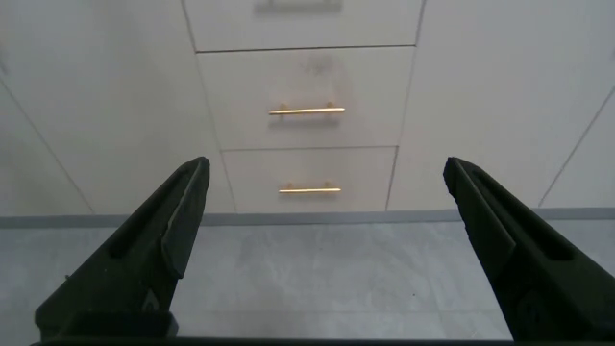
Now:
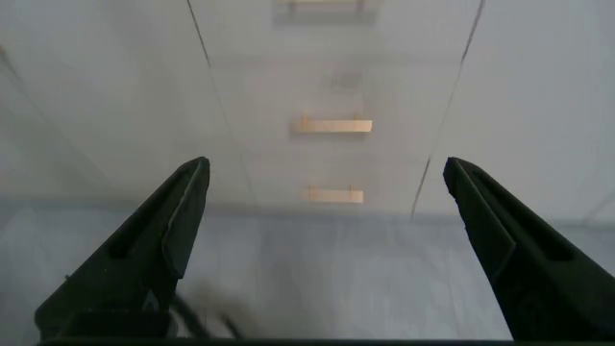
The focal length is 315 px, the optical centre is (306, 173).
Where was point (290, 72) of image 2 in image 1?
[269, 61]
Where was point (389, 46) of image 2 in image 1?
[353, 35]
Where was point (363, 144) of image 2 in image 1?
[337, 134]
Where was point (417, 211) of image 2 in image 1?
[390, 207]
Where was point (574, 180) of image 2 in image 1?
[522, 163]
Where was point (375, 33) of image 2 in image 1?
[341, 22]
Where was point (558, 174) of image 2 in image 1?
[508, 157]
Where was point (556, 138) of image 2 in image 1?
[501, 120]
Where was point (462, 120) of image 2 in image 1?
[421, 105]
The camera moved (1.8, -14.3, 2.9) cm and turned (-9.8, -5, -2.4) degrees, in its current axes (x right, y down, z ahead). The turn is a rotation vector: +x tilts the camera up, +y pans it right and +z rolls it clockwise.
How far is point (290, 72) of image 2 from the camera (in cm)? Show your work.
Match in image 1: (269, 61)
Lens distortion: small
Without the rotation = (269, 61) rotated by (9.8, 5, 2.4) degrees = (301, -4)
Disparity in y = -4 - 72 = -76 px
Pixels from centre = -4 - 173 = -177 px
Depth = (focal length * move down - pixels from centre * move ahead) / disparity = (315 * (-14.3) - (-177) * 2.9) / (-76) = (-4504.5 - (-513.3)) / (-76) = -3991.2 / (-76) = 52.5 cm
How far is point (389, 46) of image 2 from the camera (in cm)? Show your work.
Match in image 1: (353, 35)
Lens distortion: small
Without the rotation = (353, 35) rotated by (9.8, 5, 2.4) degrees = (395, -36)
Disparity in y = -36 - 46 = -82 px
Pixels from centre = -36 - 173 = -209 px
Depth = (focal length * move down - pixels from centre * move ahead) / disparity = (315 * (-14.3) - (-209) * 2.9) / (-82) = (-4504.5 - (-606.1)) / (-82) = -3898.4 / (-82) = 47.5 cm
